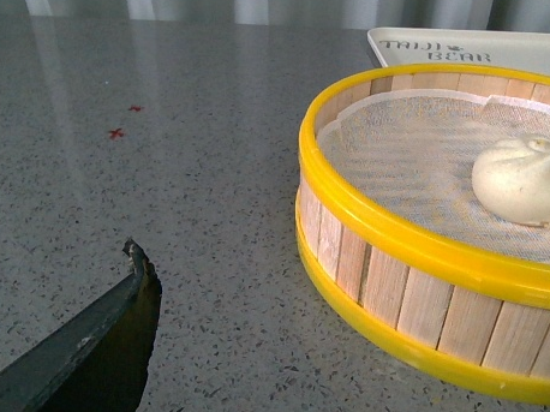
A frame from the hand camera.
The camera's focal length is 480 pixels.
Operator: If the white pleated bun gets towed away from the middle of the image, which side goes last, right or left?
Robot: left
Operator: In the unaltered camera image, is the white pleated bun to the left or right of the gripper?
Robot: right
